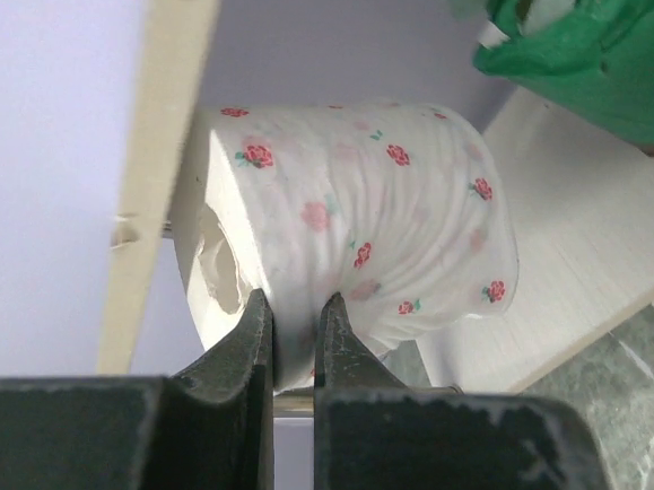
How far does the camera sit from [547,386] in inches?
14.84

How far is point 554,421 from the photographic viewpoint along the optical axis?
0.032 m

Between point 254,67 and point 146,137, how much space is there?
0.239m

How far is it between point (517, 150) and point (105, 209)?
0.362 metres

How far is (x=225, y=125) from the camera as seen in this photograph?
13.5 cm

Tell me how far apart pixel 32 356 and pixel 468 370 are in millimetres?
478

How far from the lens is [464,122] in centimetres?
18.2

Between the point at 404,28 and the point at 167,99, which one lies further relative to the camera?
the point at 404,28

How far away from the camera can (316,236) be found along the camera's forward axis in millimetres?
129

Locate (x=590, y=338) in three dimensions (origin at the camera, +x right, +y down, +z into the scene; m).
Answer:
(0.174, 0.062, 0.291)

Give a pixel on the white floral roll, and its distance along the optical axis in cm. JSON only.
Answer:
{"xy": [359, 236], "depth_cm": 13.7}

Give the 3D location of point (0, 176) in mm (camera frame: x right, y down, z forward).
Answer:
(-269, -56, 358)

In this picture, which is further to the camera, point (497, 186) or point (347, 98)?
point (347, 98)

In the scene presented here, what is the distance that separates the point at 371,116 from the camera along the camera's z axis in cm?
16.2

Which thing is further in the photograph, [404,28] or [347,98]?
[347,98]

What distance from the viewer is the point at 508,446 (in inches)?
1.20

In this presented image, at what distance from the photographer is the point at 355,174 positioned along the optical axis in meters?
0.139

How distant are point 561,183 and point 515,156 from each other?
0.054 metres
